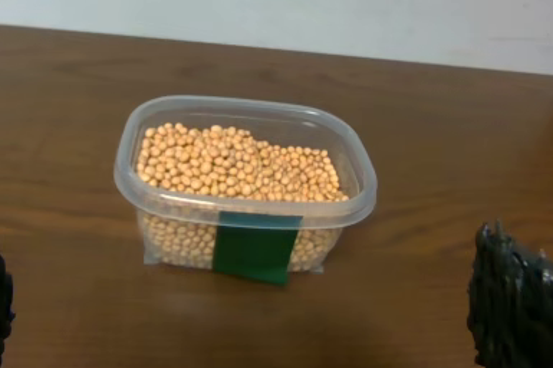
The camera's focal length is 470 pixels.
The approach-axis offset between the TCP and the dark green label is 145 millimetres.
The off-center distance of the dark green label from the gripper centerline is 12 millimetres right.
